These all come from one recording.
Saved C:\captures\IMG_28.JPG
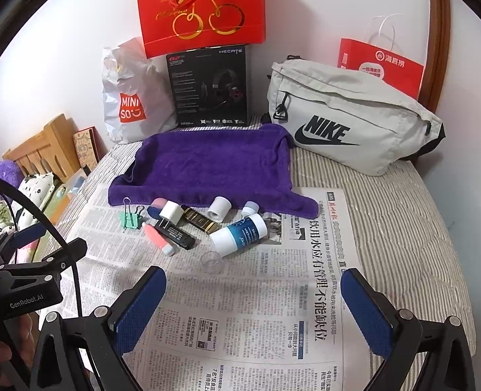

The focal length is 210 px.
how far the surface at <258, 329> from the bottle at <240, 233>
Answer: Roughly 126 mm
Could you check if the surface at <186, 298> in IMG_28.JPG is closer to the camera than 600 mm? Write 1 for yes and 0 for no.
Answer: 1
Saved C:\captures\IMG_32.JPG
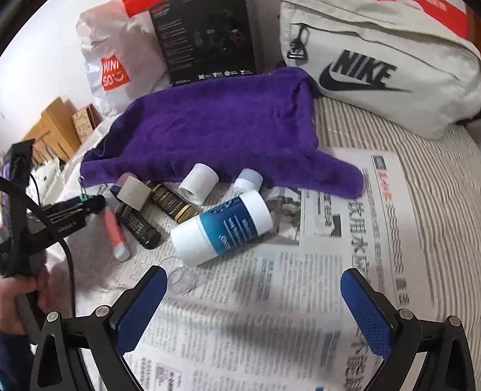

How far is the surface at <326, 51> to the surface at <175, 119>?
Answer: Roughly 267 mm
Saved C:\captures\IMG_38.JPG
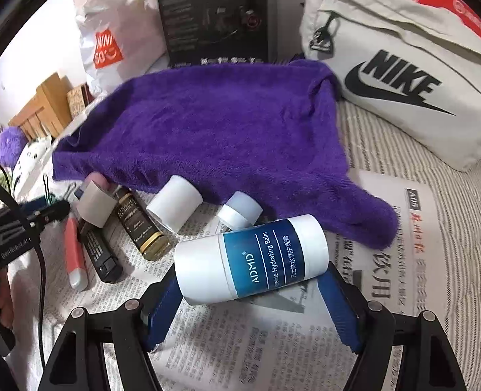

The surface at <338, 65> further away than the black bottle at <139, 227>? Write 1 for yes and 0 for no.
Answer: 1
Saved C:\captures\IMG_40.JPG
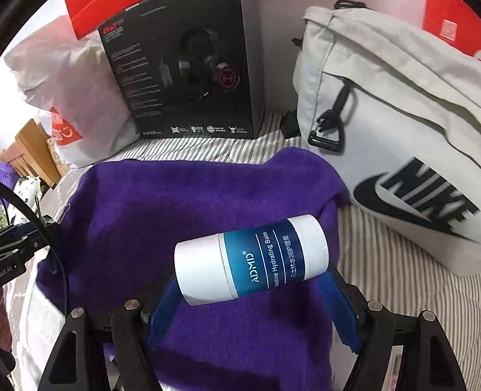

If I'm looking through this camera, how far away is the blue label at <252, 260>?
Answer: Roughly 88 mm
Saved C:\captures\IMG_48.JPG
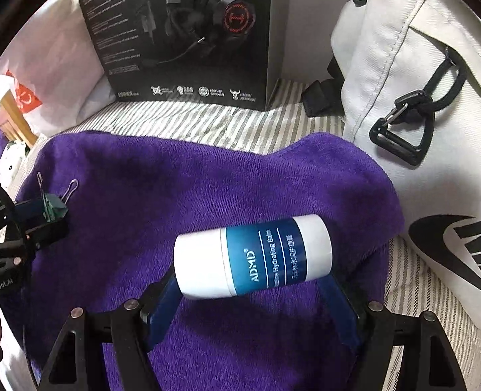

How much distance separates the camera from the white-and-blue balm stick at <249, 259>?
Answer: Roughly 88 mm
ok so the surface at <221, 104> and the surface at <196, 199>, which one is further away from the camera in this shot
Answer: The surface at <221, 104>
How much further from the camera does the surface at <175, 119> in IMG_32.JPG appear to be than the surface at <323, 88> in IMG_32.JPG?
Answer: Roughly 47 mm
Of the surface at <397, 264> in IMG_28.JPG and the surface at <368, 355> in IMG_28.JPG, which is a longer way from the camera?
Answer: The surface at <397, 264> in IMG_28.JPG
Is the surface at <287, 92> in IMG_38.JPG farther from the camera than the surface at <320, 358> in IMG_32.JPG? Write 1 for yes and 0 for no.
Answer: 1
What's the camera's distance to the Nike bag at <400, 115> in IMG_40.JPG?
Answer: Roughly 115 mm
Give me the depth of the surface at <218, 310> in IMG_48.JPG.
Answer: Roughly 106 mm
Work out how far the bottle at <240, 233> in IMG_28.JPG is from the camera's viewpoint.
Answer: Roughly 269 mm
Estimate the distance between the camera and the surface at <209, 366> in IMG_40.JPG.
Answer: Roughly 123 mm
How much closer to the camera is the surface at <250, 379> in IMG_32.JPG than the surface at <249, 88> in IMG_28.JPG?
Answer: 425 mm
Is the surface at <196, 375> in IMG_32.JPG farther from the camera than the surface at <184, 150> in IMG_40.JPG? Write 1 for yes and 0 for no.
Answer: 0
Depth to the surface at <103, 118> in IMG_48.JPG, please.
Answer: Roughly 224 mm
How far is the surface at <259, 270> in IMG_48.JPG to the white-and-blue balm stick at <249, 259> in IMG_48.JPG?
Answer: Roughly 6 mm
